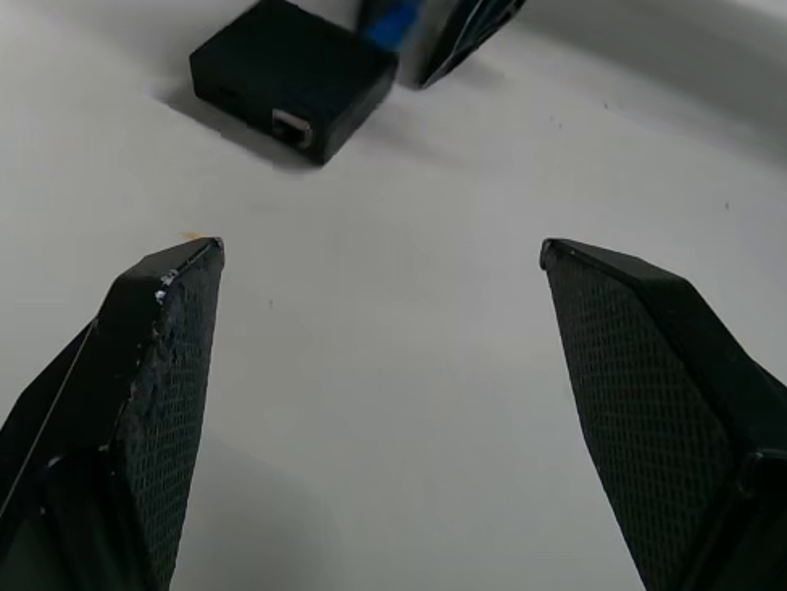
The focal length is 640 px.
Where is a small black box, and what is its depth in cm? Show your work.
Position in the image: (286, 70)
Opposite edges: (219, 33), (367, 115)
Size in the image = √((367 − 219)² + (115 − 33)²) = 169 px
True size ≈ 5.6 cm
Distance from the camera = focal length × true size ÷ size in the image = 640 × 5.6 ÷ 169 = 21.2 cm
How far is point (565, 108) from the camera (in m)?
0.22
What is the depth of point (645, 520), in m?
0.07
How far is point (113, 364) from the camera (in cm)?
6.6
